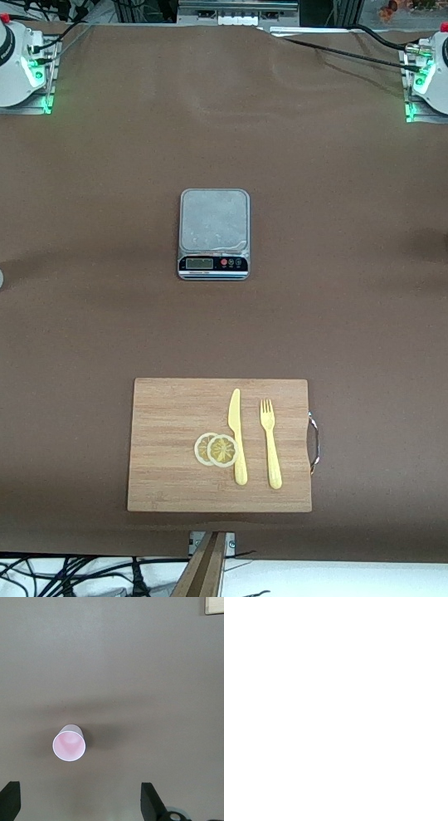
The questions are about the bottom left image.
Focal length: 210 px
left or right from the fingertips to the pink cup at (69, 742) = Left.
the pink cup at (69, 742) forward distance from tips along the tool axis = 15 in.
